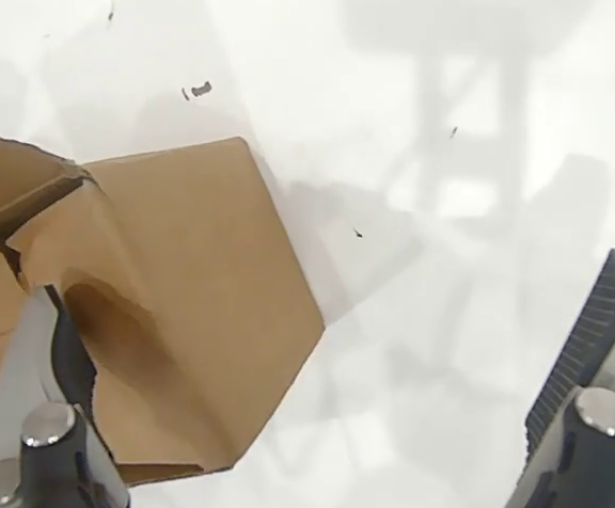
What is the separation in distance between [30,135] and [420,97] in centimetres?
15.6

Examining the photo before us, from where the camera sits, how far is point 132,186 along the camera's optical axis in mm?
120

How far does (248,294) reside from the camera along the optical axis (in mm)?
148

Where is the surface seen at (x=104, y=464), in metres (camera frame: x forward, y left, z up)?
(0.080, 0.032, -0.034)

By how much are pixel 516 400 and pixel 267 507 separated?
0.405ft

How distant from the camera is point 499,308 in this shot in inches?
6.64

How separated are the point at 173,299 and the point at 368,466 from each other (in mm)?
127

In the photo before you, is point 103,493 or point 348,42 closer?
point 103,493

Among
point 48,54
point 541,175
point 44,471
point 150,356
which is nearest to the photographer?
point 44,471

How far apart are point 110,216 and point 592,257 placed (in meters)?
0.138

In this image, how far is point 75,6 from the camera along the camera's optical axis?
0.181 meters

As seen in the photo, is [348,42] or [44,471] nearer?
[44,471]

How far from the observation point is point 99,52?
18.4 cm

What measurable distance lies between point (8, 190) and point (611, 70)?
6.13 inches

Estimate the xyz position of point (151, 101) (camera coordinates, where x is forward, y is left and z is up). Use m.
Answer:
(0.184, 0.055, 0.056)

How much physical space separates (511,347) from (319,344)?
0.067 metres

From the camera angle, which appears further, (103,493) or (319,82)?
(319,82)

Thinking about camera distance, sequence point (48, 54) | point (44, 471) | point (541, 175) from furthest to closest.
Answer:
1. point (48, 54)
2. point (541, 175)
3. point (44, 471)

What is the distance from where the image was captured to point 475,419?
184 millimetres

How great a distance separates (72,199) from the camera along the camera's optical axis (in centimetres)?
11.1

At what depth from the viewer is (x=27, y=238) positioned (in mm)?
119

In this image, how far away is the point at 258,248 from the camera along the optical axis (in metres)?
0.160

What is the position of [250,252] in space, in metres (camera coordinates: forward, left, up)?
(0.155, 0.015, 0.001)
